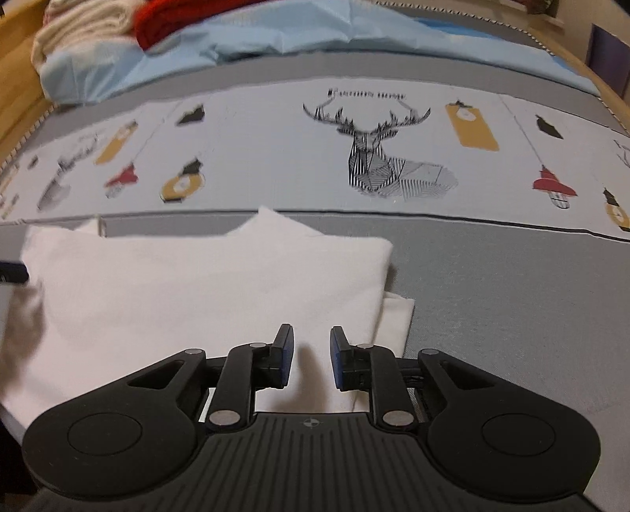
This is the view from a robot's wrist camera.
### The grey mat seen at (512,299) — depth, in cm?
21.7 cm

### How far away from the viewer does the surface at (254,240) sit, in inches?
10.3 in

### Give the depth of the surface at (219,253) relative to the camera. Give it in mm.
259 mm

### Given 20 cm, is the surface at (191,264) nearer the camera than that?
nope

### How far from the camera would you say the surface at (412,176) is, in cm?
30.1 cm

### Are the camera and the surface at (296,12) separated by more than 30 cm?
yep

